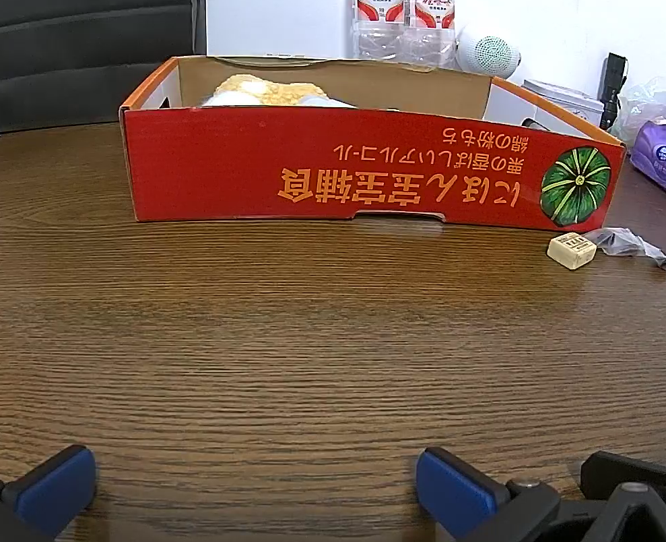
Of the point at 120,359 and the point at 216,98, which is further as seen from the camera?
the point at 216,98

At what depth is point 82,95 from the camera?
18.54 inches

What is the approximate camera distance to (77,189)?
1.082 ft

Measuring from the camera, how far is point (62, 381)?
173 millimetres

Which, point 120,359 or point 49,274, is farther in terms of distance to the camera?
point 49,274

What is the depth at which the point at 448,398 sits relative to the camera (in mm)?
187

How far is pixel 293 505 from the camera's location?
0.14m

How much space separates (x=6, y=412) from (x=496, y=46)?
1.972 ft

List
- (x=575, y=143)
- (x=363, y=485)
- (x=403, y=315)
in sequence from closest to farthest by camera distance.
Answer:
(x=363, y=485) → (x=403, y=315) → (x=575, y=143)

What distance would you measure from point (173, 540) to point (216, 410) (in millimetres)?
54

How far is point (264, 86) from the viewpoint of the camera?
0.39m

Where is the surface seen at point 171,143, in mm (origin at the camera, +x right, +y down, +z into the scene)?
(-86, -71, 260)

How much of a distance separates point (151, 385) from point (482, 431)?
0.411ft

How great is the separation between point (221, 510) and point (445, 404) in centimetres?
9.3

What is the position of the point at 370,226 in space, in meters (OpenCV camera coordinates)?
(0.023, -0.027, 0.306)

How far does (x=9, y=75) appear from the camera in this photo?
0.44 m

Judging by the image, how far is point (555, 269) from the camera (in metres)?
0.29

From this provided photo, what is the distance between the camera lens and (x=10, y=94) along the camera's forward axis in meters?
0.45

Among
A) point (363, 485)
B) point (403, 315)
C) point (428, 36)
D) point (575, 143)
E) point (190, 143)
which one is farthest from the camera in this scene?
point (428, 36)

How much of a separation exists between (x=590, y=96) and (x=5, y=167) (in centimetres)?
75.7

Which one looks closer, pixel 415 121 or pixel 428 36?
pixel 415 121

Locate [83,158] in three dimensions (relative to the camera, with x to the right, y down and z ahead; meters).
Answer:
(-0.210, -0.102, 0.389)

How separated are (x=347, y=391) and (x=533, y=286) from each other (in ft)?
0.46
